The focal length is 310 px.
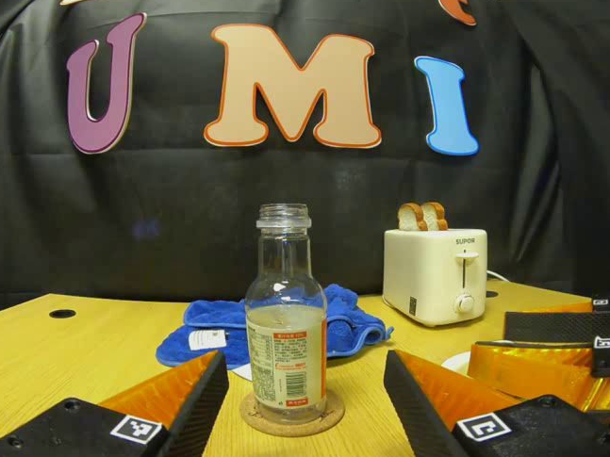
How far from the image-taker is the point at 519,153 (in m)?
0.60

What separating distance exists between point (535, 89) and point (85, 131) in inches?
44.31

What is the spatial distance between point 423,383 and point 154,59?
0.68 metres

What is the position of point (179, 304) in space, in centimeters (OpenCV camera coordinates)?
(-23.9, 16.6, 52.4)

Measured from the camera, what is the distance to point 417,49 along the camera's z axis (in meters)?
0.56

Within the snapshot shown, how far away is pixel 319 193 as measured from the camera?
55.4cm

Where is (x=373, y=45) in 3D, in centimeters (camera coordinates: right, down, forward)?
(15.3, -46.2, 54.5)

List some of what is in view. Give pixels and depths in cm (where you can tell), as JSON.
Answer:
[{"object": "coaster", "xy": [292, 428], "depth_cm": 18.0}, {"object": "water bottle", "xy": [286, 324]}]

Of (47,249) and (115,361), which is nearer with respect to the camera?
(115,361)

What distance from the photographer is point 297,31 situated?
20.08 inches

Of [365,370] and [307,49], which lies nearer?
[365,370]

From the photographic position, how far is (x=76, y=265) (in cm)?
48.5

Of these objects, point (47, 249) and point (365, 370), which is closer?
point (365, 370)

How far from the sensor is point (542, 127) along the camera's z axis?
1.880 feet

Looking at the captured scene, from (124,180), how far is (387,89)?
1.863 feet

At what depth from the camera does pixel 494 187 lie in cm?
60.4

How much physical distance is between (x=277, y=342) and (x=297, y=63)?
1.848ft

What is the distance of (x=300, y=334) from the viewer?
18.0cm
